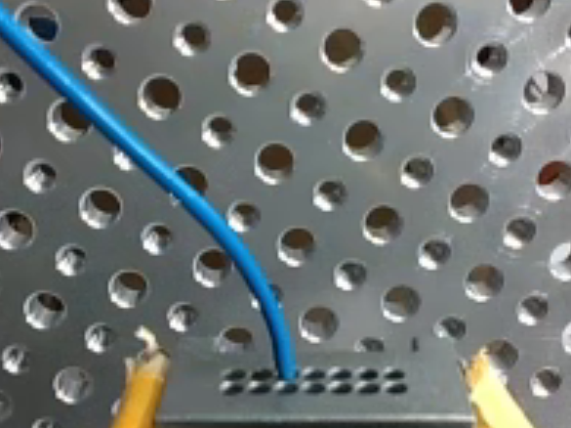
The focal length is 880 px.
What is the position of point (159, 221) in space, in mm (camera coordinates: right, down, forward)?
(-28, 2, 198)

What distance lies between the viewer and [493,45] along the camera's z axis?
0.194 metres

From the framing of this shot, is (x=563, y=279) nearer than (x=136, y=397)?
No

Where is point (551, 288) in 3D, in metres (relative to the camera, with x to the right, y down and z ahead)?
(0.063, 0.018, 0.207)

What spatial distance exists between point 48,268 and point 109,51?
0.166ft

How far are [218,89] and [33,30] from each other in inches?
1.59

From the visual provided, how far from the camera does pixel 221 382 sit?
0.419 ft

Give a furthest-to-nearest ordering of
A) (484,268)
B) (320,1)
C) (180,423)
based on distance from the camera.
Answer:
(484,268) → (320,1) → (180,423)

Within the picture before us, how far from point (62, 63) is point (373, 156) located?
0.227 feet

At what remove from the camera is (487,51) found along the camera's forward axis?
0.646 ft

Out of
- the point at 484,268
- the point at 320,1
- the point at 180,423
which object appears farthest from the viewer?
the point at 484,268

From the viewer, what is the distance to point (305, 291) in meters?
0.205

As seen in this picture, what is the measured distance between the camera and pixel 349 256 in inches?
7.96

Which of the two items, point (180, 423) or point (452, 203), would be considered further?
point (452, 203)

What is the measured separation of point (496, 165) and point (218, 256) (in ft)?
0.219

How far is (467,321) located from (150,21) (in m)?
0.099

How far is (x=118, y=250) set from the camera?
0.200 m

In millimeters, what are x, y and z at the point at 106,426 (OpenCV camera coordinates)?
(-44, 52, 213)

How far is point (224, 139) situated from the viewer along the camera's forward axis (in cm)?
19.7

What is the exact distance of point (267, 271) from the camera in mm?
203

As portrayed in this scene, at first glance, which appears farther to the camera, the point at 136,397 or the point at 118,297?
the point at 118,297

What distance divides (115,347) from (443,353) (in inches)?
3.87

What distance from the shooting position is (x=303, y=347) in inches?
8.21
